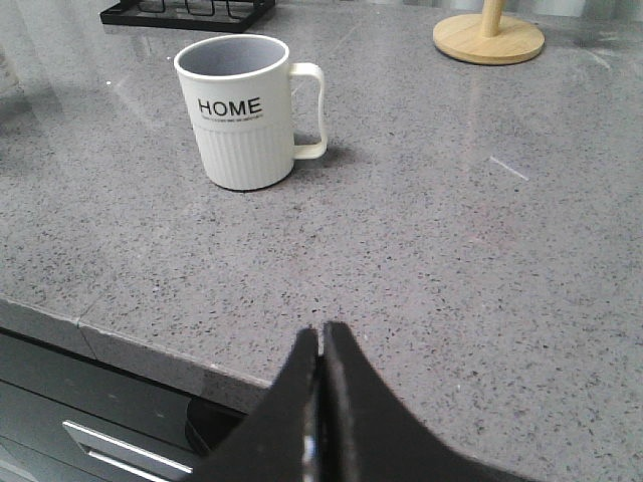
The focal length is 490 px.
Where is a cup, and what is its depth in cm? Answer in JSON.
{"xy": [235, 77], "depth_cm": 32.8}
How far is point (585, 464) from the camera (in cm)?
22.4
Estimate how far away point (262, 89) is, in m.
0.341
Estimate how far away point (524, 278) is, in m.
0.311
